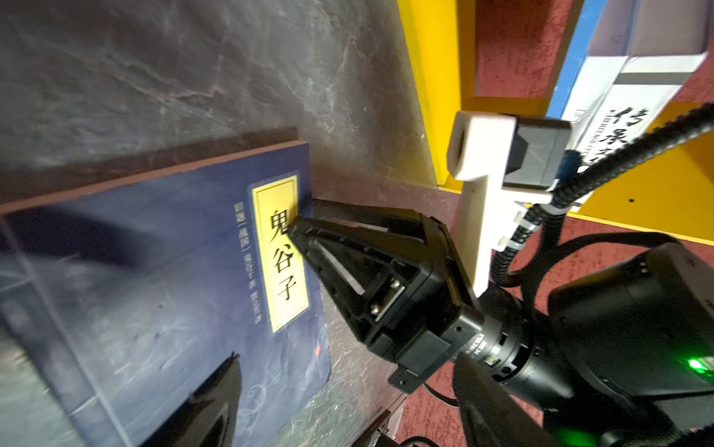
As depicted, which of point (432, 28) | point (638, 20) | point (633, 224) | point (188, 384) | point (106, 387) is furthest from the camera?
point (633, 224)

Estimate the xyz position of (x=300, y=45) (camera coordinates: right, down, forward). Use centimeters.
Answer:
(-3.2, -9.5, 14.8)

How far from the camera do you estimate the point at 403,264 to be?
5.63 inches

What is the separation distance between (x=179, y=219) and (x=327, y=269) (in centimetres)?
8.4

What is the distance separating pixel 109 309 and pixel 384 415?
598mm

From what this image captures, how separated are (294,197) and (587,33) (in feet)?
0.789

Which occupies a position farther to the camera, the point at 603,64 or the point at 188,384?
the point at 603,64

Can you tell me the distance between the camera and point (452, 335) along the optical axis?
12.9 centimetres

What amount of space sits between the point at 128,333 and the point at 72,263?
0.109 feet

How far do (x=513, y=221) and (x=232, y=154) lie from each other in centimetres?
16.0

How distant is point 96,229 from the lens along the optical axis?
0.268 feet

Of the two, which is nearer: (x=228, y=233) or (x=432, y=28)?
(x=228, y=233)

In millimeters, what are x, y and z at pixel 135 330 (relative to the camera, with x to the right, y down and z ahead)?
(-85, 38, 99)

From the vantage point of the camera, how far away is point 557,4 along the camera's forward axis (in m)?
0.453

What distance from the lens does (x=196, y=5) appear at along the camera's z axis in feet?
0.325

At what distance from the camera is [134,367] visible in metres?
0.102

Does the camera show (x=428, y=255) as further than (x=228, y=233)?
Yes

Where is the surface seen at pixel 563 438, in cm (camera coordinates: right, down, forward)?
(12.3, 12.0, 16.4)

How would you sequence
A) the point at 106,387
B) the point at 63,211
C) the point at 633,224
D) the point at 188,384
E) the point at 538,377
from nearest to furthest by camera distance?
1. the point at 63,211
2. the point at 106,387
3. the point at 188,384
4. the point at 538,377
5. the point at 633,224

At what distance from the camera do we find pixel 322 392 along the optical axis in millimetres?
281

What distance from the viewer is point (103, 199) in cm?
8.2

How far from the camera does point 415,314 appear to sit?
147 mm

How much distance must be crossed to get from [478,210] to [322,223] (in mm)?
87
